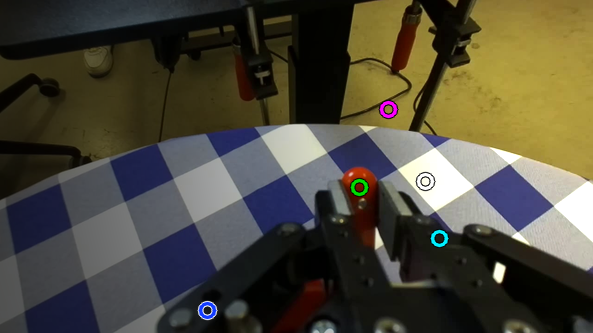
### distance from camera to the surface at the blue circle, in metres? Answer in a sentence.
The surface at the blue circle sits about 0.084 m away.

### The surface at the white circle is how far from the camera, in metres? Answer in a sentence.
It's roughly 0.270 m from the lens.

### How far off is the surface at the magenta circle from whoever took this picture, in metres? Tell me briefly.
Around 1.326 m.

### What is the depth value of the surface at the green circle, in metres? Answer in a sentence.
The camera is 0.162 m from the surface at the green circle.

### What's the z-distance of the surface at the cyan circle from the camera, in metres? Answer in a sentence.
That's 0.115 m.

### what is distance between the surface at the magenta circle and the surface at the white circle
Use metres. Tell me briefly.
Around 1.112 m.

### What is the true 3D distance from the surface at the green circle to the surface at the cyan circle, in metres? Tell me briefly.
Just about 0.052 m.

